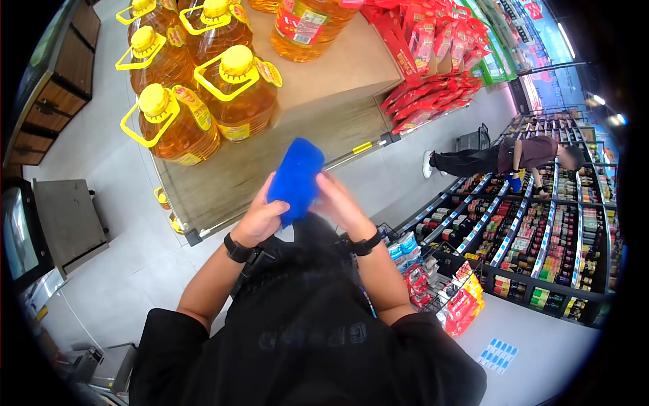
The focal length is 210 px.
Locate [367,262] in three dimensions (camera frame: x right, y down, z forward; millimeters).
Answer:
(96, 138, 383)

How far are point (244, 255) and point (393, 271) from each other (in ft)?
0.981

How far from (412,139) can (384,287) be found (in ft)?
6.105

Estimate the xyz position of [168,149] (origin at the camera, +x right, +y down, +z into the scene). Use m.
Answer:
(-0.287, -0.083, 0.312)

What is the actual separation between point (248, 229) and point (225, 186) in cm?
28.0

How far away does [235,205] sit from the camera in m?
0.567

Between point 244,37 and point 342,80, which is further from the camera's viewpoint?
point 342,80

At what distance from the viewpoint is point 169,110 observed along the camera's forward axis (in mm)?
246

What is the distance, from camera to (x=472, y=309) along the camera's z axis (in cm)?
71.8

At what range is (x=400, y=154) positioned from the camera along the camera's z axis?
1876 millimetres

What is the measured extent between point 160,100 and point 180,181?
0.367m

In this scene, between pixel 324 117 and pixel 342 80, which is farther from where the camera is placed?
pixel 324 117

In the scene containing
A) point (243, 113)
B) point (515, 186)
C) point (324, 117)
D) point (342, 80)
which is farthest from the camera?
point (515, 186)

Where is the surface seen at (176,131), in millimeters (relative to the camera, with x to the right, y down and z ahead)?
(-253, -109, 294)

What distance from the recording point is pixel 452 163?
156.5cm

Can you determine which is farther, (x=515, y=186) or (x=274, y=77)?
(x=515, y=186)

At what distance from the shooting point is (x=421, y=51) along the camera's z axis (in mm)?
466

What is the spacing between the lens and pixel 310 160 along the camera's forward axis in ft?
1.154

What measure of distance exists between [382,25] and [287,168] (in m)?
0.589

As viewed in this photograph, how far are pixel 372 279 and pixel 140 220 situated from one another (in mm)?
1624

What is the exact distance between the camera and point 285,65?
42.9cm

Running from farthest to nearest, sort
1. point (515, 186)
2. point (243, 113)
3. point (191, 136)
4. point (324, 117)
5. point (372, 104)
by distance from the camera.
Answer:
point (515, 186) → point (372, 104) → point (324, 117) → point (243, 113) → point (191, 136)

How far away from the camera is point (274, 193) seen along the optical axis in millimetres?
345
